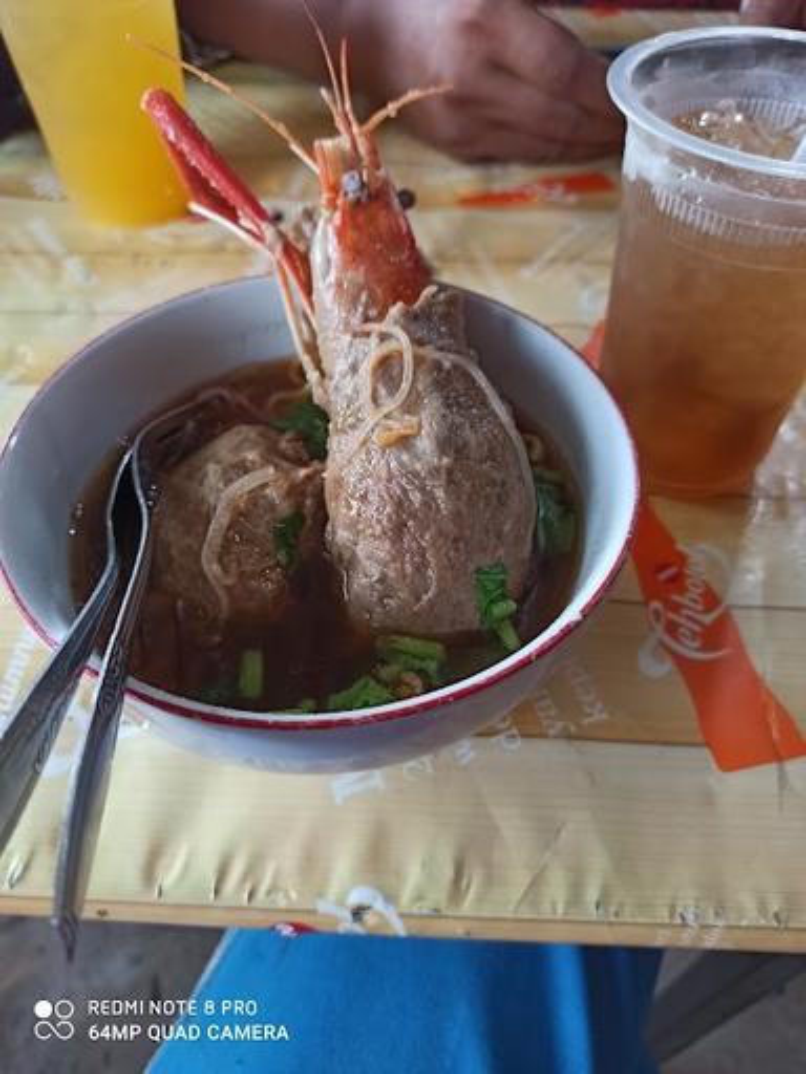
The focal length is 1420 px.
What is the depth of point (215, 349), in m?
0.461
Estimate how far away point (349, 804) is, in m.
0.394
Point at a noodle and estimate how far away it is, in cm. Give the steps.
Location: (494, 407)
Opposite edges: (431, 347), (534, 510)
Span in the image = √((534 - 431)² + (510 - 347)²) = 193 px
Actual span ≈ 5.4 cm
Depth = focal length × actual span / span in the image = 1420 × 5.4 / 193 = 39.7 cm
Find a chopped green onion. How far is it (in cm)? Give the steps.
Location: (496, 605)
Opposite edges: (485, 567), (511, 651)
Span in the image = √((511 - 485)² + (651 - 567)²) = 88 px
Actual span ≈ 2.4 cm
Depth = focal length × actual span / span in the image = 1420 × 2.4 / 88 = 38.7 cm
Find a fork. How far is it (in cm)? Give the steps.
Location: (112, 674)
Opposite edges: (66, 951), (175, 410)
Span in the image = √((175 - 66)² + (951 - 410)²) = 552 px
Actual span ≈ 12.6 cm
Depth = focal length × actual span / span in the image = 1420 × 12.6 / 552 = 32.4 cm
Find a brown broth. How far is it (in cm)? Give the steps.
Location: (313, 605)
Opposite edges: (74, 575), (544, 626)
Span in the image = √((544 - 74)² + (626 - 575)²) = 473 px
Actual span ≈ 13.7 cm
Depth = focal length × actual span / span in the image = 1420 × 13.7 / 473 = 41.1 cm
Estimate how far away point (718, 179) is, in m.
0.409
